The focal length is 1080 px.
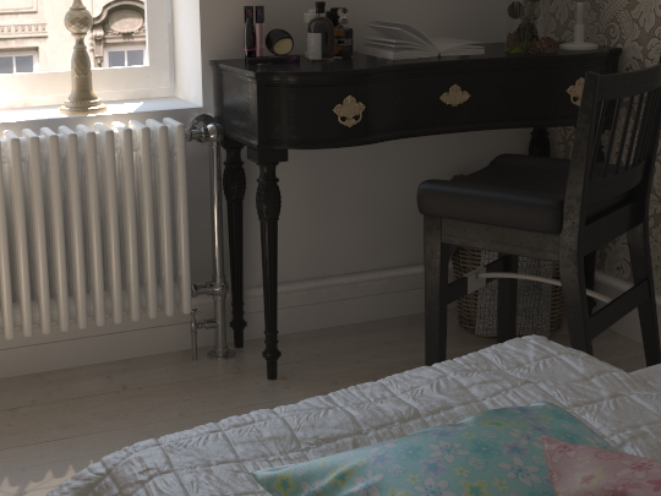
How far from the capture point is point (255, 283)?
3157 mm

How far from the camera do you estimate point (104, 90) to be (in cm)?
307

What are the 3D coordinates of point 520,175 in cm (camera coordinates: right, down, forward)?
(46, -18, 264)

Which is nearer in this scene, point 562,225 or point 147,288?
point 562,225

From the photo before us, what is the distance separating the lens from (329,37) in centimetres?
284

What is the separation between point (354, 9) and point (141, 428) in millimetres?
1322

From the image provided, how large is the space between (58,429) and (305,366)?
0.71 metres

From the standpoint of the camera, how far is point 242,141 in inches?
109

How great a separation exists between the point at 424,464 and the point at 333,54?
6.42 ft

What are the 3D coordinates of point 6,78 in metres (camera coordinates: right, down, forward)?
(-0.91, -0.47, 2.94)

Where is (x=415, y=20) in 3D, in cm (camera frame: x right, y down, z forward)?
(25, -67, 317)

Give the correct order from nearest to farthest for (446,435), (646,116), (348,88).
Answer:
1. (446,435)
2. (646,116)
3. (348,88)

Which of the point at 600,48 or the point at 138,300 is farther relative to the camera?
the point at 600,48

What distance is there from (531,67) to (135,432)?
140 cm

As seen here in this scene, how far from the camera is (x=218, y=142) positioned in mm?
2882

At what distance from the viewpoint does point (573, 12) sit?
324 cm

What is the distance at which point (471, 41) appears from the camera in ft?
9.87

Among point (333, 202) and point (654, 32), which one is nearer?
point (654, 32)

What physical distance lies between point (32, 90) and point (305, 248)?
913mm

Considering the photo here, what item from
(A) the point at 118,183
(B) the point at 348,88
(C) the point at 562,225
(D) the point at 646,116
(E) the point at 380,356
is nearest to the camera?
(C) the point at 562,225

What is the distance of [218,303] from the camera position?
3003mm

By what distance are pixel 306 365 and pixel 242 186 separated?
0.52 m

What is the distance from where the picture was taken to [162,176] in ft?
9.15
